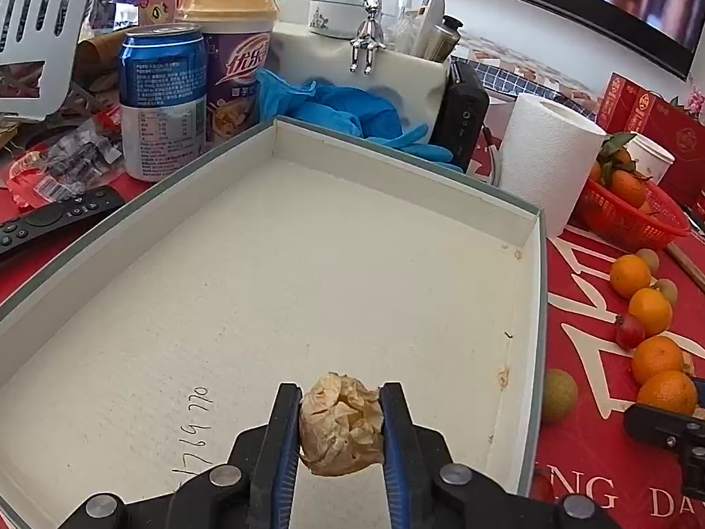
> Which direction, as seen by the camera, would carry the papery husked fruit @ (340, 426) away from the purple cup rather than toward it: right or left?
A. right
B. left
A.
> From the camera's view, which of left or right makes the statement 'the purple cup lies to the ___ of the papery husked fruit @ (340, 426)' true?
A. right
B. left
B.
